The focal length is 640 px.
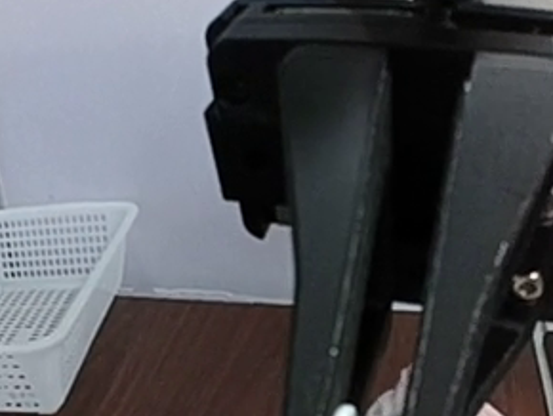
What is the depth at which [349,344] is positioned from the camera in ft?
0.281

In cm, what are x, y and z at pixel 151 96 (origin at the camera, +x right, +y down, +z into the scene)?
(-15.4, -13.8, 77.5)

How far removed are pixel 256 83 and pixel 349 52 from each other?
20 millimetres

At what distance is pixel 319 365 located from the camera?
84 mm

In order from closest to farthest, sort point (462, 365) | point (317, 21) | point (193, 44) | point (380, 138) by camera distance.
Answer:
point (462, 365) < point (380, 138) < point (317, 21) < point (193, 44)

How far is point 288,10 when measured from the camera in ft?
0.428

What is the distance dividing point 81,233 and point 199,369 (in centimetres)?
28.8

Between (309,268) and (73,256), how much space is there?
797 millimetres

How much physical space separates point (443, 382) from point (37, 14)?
81.5 centimetres

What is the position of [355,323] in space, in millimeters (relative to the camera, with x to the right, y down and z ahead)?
(11, 16, 87)

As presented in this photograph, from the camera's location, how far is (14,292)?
2.715ft

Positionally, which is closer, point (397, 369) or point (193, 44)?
point (397, 369)

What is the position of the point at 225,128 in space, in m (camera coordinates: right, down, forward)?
(-0.010, -0.016, 0.131)

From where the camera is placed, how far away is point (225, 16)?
0.133 m

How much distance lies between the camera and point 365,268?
3.58 inches

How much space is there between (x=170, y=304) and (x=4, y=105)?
0.360 meters

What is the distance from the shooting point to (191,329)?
2.378ft

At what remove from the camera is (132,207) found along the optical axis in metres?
0.812

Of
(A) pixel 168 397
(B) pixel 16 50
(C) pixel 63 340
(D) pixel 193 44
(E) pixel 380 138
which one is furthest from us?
(B) pixel 16 50

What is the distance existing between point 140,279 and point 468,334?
81.6cm

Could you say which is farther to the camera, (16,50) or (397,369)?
(16,50)

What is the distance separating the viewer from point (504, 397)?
0.564m
